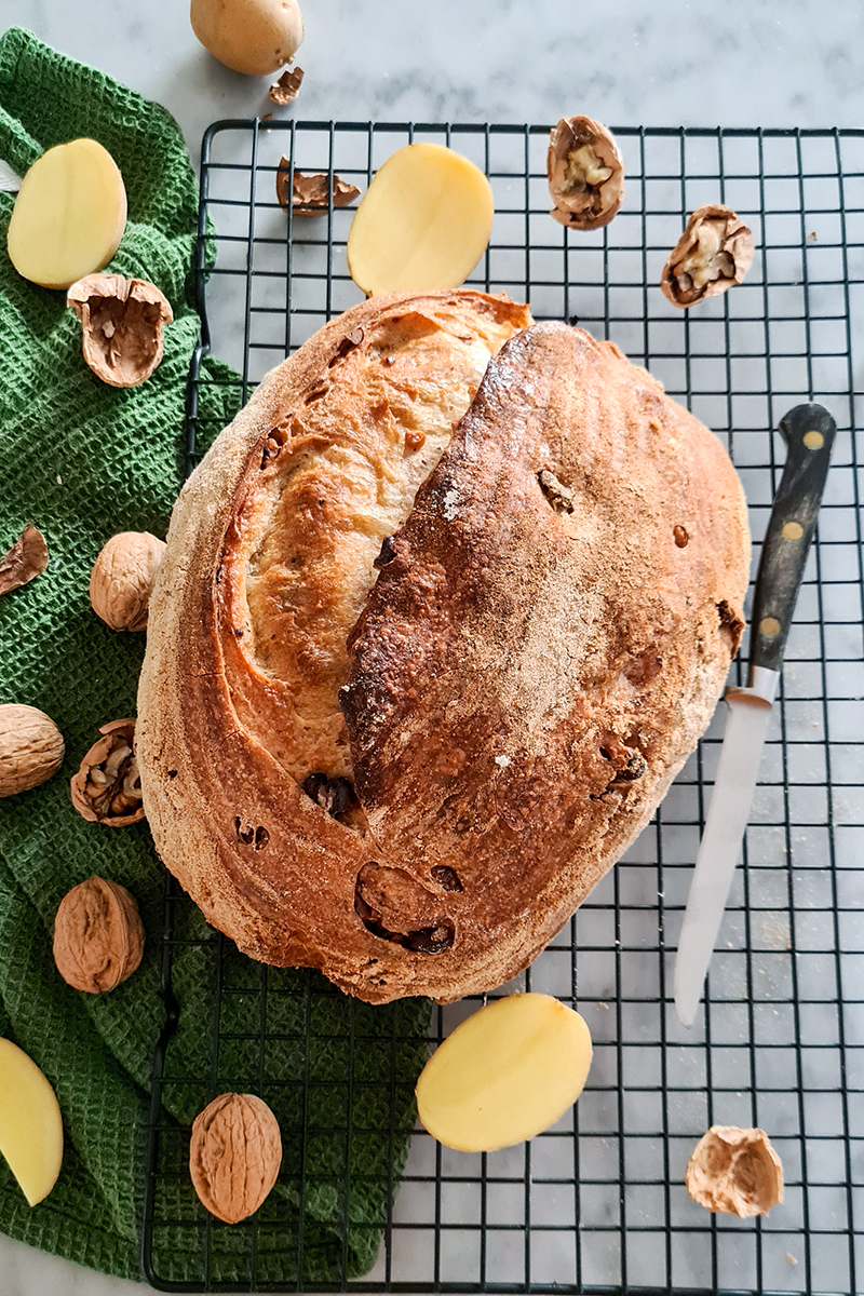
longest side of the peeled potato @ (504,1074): 63 millimetres
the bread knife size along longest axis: 216 millimetres
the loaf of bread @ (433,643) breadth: 169 millimetres
